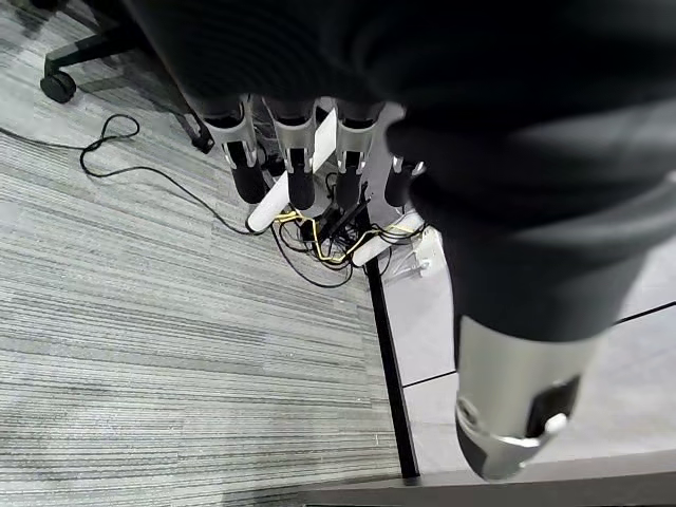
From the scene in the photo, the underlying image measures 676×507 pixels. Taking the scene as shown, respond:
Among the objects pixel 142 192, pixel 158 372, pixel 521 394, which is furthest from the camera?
pixel 142 192

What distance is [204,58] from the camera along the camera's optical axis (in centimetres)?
6.5

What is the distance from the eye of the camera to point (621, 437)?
1.713 feet

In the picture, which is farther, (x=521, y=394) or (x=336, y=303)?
(x=336, y=303)

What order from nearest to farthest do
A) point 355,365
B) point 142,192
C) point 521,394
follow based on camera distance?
point 521,394 → point 142,192 → point 355,365

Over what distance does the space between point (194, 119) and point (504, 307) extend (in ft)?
3.364

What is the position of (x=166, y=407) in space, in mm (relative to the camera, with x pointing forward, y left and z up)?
(540, 298, -220)

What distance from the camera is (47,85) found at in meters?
0.637

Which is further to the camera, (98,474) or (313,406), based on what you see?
(313,406)

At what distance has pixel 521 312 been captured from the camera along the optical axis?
0.065m

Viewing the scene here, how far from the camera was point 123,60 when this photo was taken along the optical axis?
0.819m

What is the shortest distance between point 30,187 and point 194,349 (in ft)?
1.318

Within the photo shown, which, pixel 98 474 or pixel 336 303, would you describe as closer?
pixel 98 474

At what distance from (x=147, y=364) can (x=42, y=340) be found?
0.482ft

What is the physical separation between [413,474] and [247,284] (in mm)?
592

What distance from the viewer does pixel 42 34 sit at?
705 millimetres

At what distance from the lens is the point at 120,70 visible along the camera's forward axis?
0.803m

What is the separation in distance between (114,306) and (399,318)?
0.661 metres

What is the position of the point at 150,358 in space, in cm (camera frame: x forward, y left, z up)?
(55.9, 33.6, -14.4)

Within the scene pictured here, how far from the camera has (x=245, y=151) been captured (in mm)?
130

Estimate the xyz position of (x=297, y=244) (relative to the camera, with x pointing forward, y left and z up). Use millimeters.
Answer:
(913, 136, 85)

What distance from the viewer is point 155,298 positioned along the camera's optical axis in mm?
611

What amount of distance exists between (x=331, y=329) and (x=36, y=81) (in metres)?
0.832
